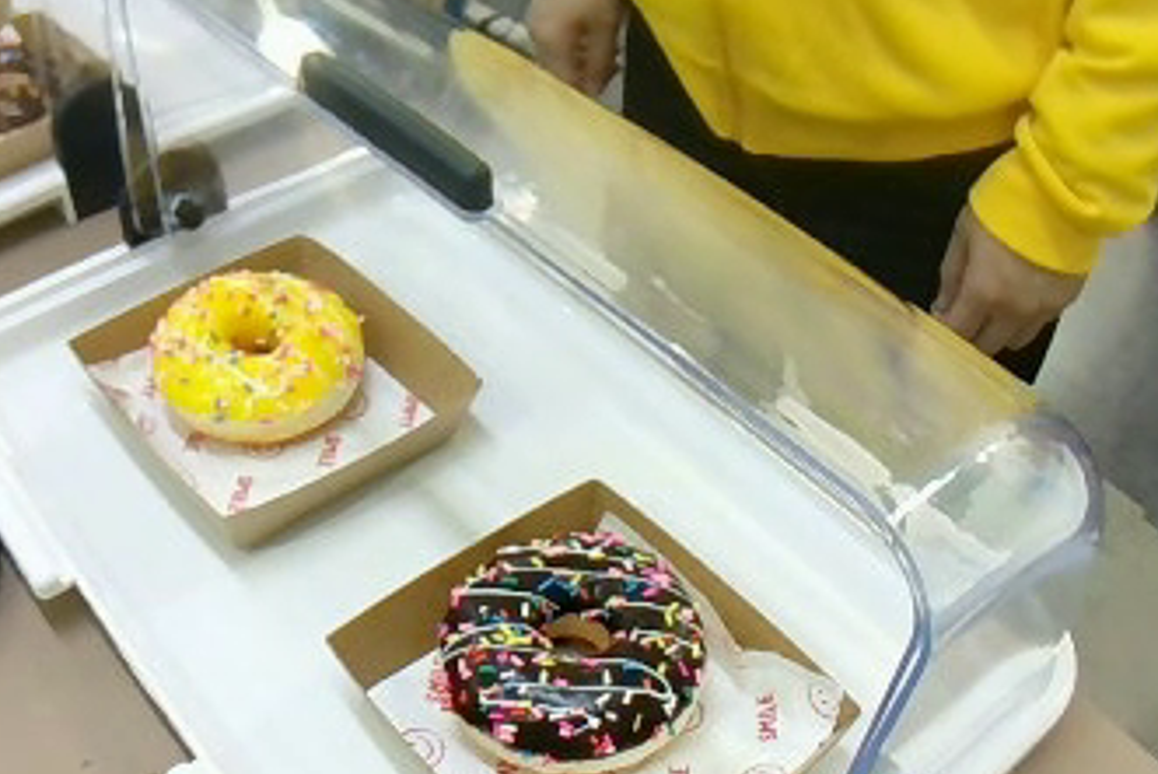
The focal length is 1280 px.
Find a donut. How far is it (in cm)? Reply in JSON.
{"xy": [572, 646], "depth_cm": 45.1}
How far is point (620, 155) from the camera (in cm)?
38.4
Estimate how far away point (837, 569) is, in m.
0.490
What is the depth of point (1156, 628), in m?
1.381
